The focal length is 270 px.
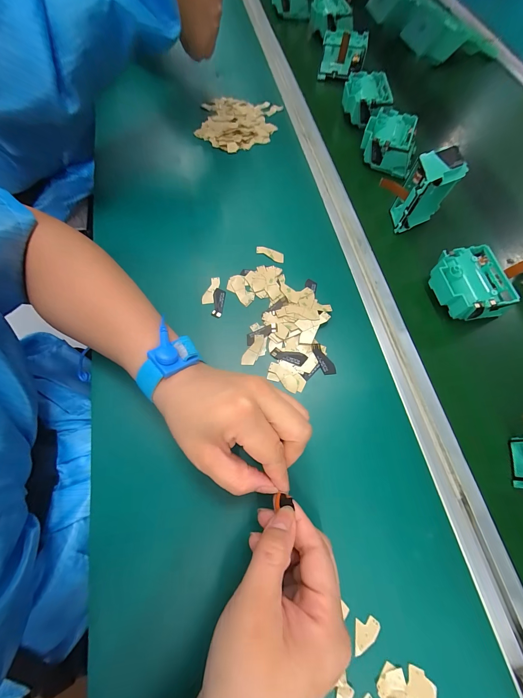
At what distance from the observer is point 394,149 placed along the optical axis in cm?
35.5

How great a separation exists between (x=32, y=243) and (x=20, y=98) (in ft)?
0.442

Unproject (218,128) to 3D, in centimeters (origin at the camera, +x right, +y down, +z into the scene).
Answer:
(-6.4, -33.0, 40.1)

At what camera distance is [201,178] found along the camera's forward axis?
0.428m

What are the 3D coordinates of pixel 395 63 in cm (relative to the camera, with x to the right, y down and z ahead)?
(25.6, -54.7, 51.5)

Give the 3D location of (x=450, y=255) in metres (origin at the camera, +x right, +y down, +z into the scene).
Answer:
(0.207, -0.102, 0.294)

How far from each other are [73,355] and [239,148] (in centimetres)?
40.1

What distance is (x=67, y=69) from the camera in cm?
24.5

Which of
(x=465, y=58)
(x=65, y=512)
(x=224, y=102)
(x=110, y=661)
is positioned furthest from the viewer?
(x=465, y=58)

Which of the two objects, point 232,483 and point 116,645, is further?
point 116,645

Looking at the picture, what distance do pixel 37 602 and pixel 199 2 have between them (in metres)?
0.713

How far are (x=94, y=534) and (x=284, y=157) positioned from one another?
54.0cm

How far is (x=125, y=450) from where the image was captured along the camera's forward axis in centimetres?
26.5

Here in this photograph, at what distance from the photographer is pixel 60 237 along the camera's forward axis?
0.838ft

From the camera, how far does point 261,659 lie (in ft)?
0.438

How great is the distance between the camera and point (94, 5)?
0.767 ft

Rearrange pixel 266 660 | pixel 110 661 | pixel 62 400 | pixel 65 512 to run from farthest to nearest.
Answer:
pixel 62 400 → pixel 65 512 → pixel 110 661 → pixel 266 660

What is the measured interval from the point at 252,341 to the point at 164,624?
0.257 m

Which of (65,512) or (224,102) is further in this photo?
(224,102)

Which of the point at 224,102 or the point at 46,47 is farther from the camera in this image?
the point at 224,102

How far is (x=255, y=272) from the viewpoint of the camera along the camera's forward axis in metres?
0.317

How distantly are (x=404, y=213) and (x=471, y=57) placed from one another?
0.446 m

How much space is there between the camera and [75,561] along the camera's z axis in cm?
26.4
